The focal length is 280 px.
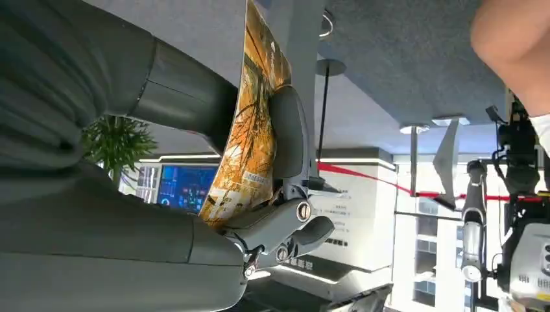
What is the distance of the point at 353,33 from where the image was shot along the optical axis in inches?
70.75

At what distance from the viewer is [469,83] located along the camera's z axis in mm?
2281

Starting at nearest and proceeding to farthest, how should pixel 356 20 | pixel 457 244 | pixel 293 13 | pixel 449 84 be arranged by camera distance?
pixel 293 13 < pixel 356 20 < pixel 449 84 < pixel 457 244

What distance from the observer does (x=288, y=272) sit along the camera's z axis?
230.13 inches

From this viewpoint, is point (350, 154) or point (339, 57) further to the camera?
point (350, 154)

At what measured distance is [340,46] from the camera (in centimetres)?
196.0

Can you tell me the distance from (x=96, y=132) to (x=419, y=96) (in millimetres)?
2876

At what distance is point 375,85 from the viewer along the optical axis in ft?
8.348

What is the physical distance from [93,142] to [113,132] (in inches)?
6.79

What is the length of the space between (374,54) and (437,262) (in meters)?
4.747

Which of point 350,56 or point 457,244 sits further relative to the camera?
point 457,244

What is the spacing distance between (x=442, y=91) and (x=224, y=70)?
6.465ft

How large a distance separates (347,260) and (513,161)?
13.581ft

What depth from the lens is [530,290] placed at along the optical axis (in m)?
1.247

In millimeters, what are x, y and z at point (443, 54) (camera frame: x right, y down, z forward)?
(1149, -707, 1904)

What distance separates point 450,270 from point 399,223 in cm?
115.1

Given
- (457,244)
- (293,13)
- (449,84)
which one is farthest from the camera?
(457,244)

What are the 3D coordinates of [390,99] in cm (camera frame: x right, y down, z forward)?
(115.8, -58.5, 282.8)

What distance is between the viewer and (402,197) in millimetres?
5733

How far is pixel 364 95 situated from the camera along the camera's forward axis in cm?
278.3

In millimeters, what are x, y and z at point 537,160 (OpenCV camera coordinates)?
(1295, 16, 1374)

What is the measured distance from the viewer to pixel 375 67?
2199 millimetres

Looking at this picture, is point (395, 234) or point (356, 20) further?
point (395, 234)
